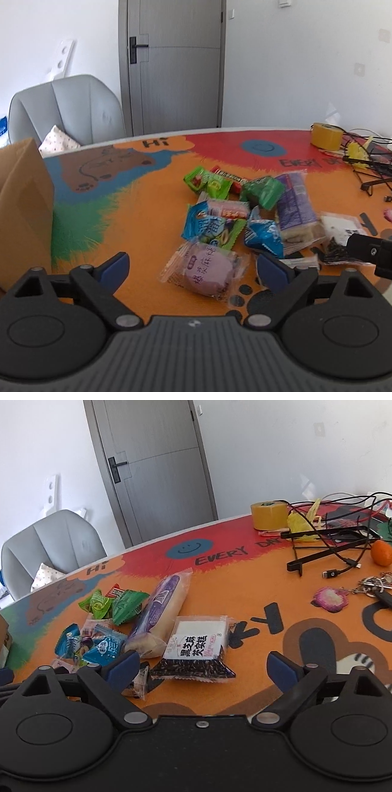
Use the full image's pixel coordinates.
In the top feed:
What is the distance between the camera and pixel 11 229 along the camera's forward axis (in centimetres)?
10.9

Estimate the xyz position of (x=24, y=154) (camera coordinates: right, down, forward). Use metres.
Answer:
(-0.162, -0.041, 0.166)

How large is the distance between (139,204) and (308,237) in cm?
19.7

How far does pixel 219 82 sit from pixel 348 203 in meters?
1.814

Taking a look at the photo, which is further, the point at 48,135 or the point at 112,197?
the point at 48,135

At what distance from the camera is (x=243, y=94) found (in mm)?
1528

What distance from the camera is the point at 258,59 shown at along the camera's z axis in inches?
48.10

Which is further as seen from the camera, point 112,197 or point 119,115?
point 119,115

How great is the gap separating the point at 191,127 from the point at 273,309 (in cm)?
201.1

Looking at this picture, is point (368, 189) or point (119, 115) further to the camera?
point (119, 115)

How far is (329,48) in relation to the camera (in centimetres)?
69.6

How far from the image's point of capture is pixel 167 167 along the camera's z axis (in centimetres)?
35.1

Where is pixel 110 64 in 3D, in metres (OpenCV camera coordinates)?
(-0.654, -1.025, 1.434)

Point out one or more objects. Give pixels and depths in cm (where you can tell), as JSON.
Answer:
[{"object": "long purple bread pack", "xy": [293, 205], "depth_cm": 22.6}, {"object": "purple round cake", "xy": [209, 270], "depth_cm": 16.6}, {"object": "open cardboard box", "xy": [1, 193]}, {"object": "grey chair", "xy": [67, 109], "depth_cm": 72.4}, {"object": "colourful table mat", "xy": [143, 211], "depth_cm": 26.0}]

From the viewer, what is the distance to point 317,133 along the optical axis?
0.458 m

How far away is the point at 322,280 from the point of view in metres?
0.083

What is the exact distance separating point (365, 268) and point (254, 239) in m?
0.138

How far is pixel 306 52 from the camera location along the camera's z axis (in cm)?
82.9
